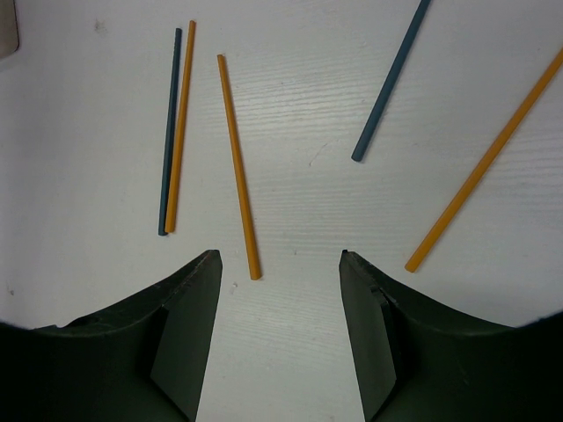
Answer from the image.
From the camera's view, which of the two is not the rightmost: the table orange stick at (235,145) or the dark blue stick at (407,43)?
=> the table orange stick
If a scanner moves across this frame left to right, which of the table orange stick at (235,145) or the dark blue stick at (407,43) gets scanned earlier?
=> the table orange stick
